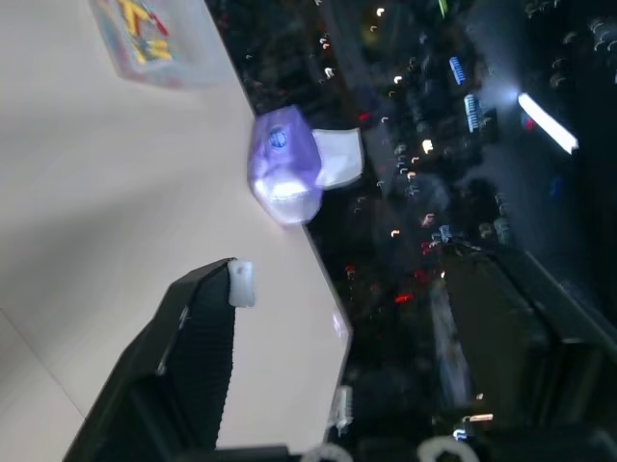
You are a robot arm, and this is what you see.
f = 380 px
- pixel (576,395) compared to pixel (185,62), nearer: pixel (576,395)
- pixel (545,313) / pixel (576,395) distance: 14 millimeters
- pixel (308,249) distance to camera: 603 millimeters
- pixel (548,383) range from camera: 62 millimeters
